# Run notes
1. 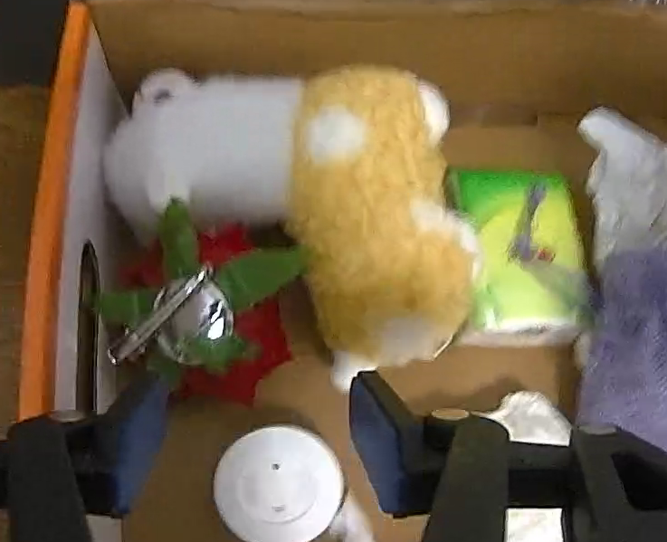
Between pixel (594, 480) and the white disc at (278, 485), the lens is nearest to pixel (594, 480).
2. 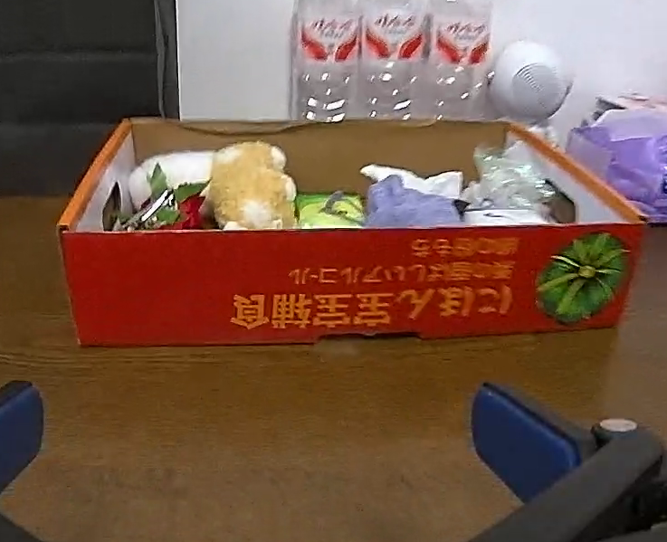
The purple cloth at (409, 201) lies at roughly 17 inches from the camera.
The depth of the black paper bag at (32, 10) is 19 inches.
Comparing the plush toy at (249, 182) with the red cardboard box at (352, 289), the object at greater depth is the plush toy.
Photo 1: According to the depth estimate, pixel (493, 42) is 10 inches from the camera.
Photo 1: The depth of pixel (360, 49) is 9 inches.
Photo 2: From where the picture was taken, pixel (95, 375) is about 13 inches away.
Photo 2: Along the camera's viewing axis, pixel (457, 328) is 15 inches out.
